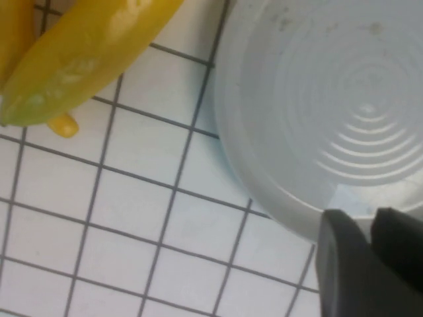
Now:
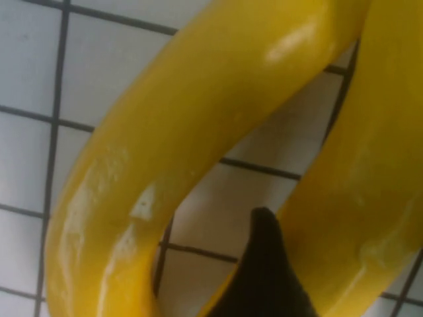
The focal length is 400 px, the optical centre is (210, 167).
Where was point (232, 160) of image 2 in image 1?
out of view
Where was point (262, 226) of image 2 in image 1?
on the gripper
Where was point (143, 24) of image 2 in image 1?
out of view
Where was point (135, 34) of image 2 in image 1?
out of view
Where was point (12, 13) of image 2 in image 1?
out of view
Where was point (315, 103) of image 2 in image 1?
out of view
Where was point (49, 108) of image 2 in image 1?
out of view
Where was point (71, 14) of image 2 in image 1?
out of view
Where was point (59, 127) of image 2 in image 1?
out of view
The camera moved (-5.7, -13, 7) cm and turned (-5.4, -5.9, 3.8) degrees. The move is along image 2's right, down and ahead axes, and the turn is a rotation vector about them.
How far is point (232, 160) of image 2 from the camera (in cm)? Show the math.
Same point in image 1: out of view, so can't triangulate
Depth ≈ 14.7 cm
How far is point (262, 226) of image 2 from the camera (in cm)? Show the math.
Same point in image 1: it moves with the camera, so can't triangulate
Depth ≈ 10.3 cm
